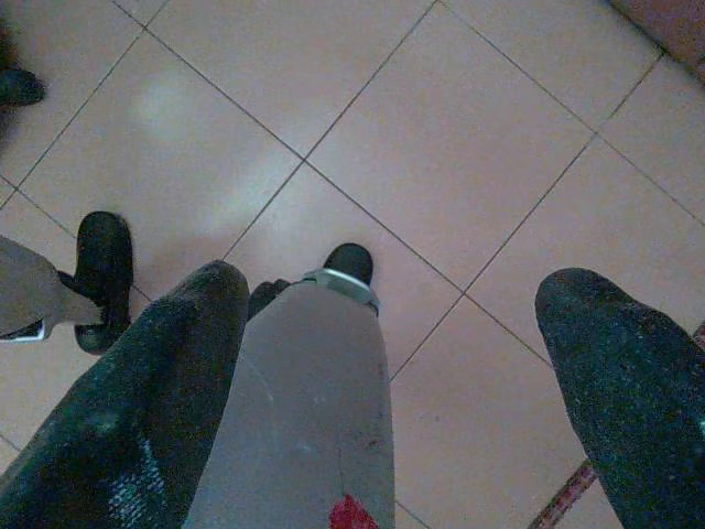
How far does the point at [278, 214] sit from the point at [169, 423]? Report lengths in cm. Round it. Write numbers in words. Fifty-eight centimetres.
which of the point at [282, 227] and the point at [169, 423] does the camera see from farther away The point at [282, 227].
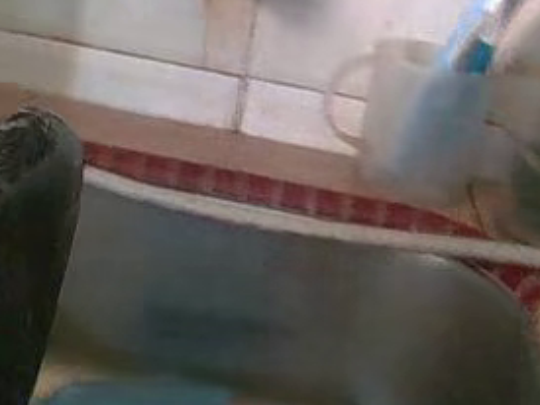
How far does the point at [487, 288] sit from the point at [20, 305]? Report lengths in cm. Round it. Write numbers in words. Thirty-four centimetres.
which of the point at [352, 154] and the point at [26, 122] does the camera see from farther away The point at [352, 154].
